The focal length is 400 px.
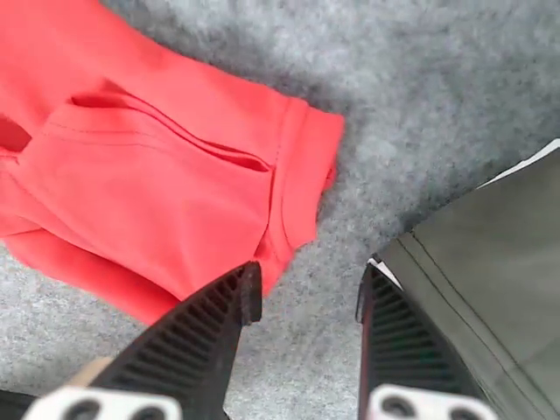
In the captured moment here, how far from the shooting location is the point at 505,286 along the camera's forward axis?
19.3cm

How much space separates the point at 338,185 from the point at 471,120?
7.3 centimetres

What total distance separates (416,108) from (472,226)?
63mm

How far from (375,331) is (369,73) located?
0.13 metres

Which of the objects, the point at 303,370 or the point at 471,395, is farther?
the point at 303,370

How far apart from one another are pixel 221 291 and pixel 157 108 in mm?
107

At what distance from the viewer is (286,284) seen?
240 mm

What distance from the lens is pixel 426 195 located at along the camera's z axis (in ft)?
0.71

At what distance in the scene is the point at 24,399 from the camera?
28.3 cm

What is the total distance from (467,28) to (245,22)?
101mm

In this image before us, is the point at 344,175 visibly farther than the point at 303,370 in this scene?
No

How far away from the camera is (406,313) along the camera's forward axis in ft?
0.34

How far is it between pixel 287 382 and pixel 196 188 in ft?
0.51

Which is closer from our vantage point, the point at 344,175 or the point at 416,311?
the point at 416,311

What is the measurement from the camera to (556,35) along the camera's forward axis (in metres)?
0.18

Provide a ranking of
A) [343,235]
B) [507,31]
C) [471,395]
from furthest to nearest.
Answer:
[343,235]
[507,31]
[471,395]

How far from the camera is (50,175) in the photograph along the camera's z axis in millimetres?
206

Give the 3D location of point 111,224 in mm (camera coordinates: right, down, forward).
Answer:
(-89, 9, 214)

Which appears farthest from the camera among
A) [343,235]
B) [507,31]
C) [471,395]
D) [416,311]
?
[343,235]

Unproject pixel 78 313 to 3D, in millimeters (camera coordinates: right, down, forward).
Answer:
(-126, 67, 252)

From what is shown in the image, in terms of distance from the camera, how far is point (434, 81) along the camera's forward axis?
0.19 m

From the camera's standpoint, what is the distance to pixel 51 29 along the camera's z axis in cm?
17.9

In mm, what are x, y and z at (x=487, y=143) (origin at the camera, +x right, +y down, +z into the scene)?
(107, -32, 203)
